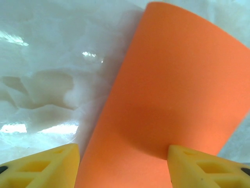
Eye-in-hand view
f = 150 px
State the gripper-frame displacement from the fingertips to the paper plane seen at column 175, row 86. Answer in centimeters.
right: 2.8; up: 3.9; forward: 0.9
